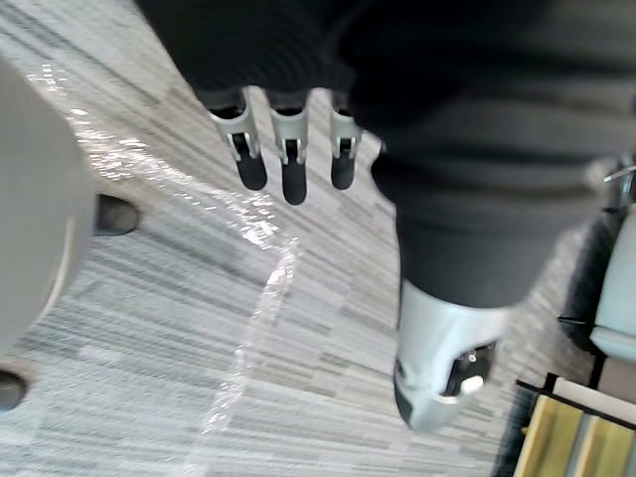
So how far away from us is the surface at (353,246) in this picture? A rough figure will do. approximately 74 centimeters
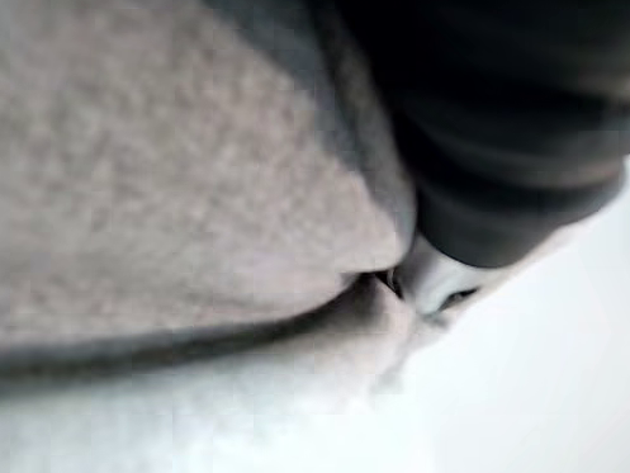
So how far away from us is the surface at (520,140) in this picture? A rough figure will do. approximately 6 centimeters
